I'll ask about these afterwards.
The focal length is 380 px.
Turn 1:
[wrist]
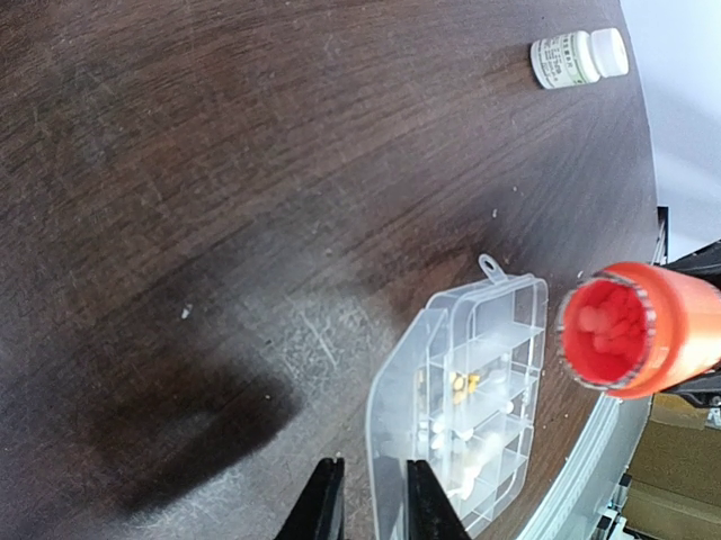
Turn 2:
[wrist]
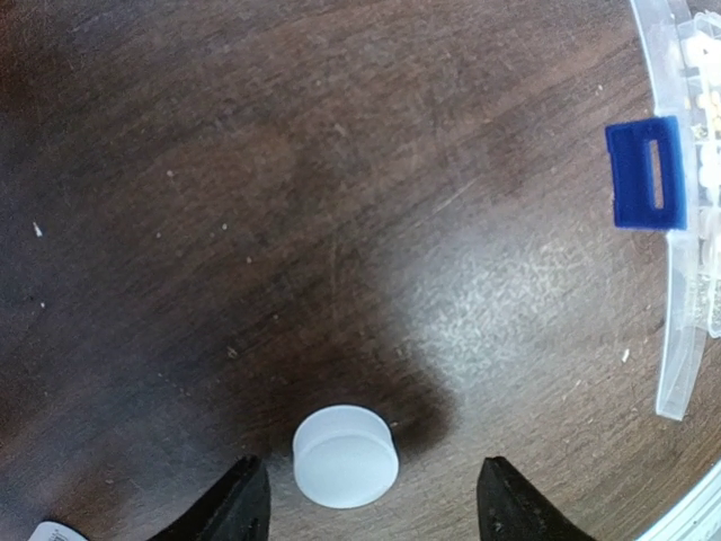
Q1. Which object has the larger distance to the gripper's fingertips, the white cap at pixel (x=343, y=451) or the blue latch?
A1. The blue latch

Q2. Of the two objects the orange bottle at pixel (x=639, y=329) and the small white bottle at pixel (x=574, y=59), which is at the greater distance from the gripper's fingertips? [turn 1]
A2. The small white bottle

